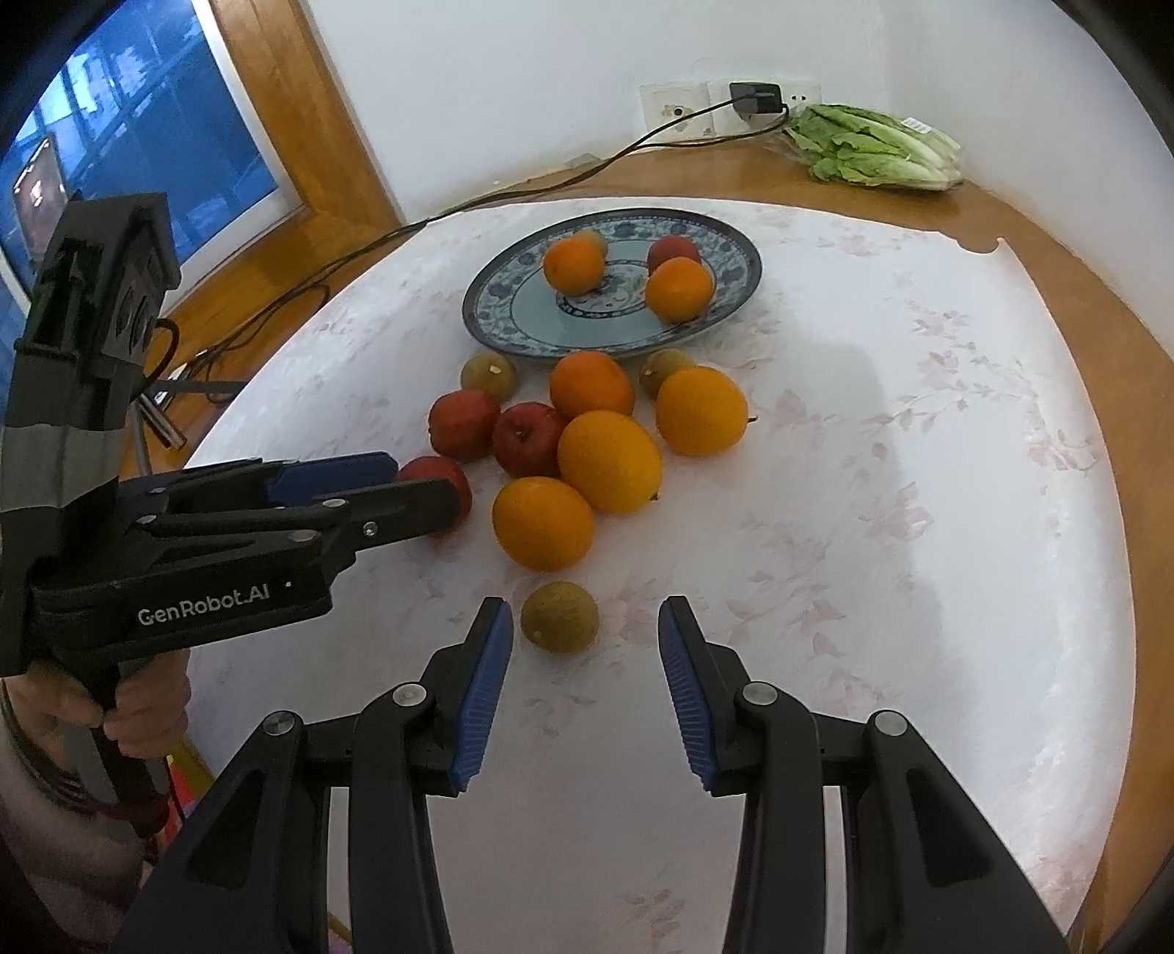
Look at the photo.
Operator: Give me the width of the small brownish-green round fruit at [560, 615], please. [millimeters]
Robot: 25 mm
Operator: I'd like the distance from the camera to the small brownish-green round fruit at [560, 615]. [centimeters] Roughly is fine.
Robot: 13 cm
